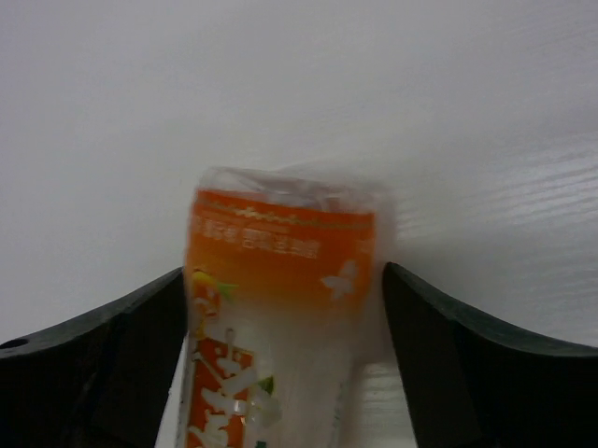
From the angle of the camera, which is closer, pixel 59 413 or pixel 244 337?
pixel 59 413

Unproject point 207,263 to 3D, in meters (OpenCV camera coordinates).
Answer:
(-0.026, 0.010, 0.103)

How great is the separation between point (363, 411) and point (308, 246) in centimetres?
9.6

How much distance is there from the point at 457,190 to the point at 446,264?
0.03m

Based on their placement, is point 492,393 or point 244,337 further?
point 244,337

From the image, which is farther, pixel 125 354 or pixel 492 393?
pixel 125 354

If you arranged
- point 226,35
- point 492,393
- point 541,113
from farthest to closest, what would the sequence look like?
point 226,35 → point 541,113 → point 492,393

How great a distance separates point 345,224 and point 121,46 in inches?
6.68

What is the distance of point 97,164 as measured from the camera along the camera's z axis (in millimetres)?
200

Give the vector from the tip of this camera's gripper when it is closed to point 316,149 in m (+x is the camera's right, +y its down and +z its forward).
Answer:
(0.012, -0.051, 0.006)

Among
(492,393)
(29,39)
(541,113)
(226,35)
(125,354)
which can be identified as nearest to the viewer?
(492,393)

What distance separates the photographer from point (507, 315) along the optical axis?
0.432 feet

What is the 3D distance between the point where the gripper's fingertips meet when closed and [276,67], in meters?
0.09

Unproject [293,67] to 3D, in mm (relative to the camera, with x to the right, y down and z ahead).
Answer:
(-3, -68, 156)

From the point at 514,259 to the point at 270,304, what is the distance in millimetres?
90

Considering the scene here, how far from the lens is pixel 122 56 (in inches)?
7.49

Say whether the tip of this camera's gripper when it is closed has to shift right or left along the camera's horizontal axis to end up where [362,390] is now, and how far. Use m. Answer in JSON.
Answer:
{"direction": "right", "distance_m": 0.031}

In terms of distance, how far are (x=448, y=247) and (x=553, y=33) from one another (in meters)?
0.08

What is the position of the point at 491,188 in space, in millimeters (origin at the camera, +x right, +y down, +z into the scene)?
(68, -14, 132)

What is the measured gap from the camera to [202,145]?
0.573 ft

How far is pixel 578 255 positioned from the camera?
0.12 metres

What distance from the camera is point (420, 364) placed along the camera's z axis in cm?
10.8

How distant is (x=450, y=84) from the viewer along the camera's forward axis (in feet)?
0.44

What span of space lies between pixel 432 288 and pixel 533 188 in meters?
0.05

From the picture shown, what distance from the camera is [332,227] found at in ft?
0.31

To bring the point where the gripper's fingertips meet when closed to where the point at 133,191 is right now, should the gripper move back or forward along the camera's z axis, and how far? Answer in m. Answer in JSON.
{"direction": "forward", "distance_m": 0.043}

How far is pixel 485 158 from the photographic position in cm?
13.2
